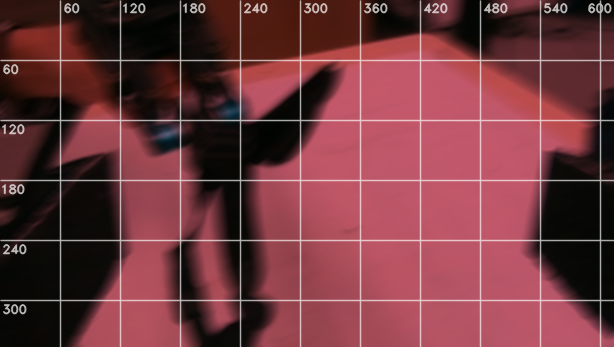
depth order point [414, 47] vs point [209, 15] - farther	point [209, 15]
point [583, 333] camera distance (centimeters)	30.7
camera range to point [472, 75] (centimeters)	65.5
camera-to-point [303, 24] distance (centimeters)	210.4
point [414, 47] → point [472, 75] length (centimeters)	12.7
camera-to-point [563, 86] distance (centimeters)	204.8
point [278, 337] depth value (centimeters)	31.2
